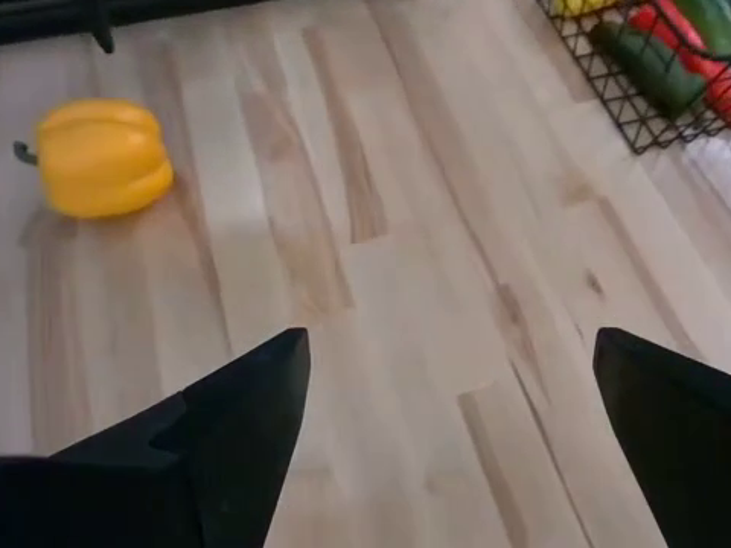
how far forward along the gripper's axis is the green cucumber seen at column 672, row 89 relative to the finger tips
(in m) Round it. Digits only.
0.35
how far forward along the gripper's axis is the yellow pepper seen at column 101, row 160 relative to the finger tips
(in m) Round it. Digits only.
0.22
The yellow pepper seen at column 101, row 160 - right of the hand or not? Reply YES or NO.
NO
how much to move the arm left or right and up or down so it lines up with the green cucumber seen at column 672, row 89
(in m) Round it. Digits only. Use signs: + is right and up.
[0.21, 0.05]
